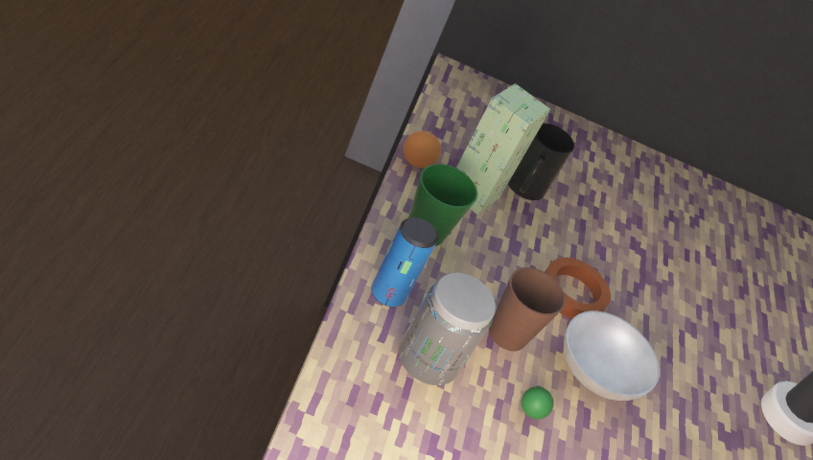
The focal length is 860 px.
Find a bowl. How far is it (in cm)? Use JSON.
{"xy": [610, 356], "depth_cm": 127.4}
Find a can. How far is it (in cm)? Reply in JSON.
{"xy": [404, 262], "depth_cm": 113.5}
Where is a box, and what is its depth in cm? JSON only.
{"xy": [500, 143], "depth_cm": 131.3}
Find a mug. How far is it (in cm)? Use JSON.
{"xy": [542, 162], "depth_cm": 139.7}
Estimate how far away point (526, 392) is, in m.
1.14
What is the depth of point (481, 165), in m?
1.35
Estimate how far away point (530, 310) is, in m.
1.14
